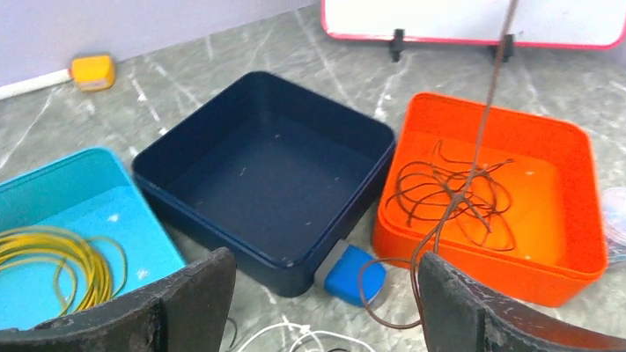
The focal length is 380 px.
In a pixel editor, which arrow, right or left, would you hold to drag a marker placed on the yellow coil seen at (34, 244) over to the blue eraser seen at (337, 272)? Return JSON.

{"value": "right"}

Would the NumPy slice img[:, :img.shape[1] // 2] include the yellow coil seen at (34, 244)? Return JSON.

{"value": "yes"}

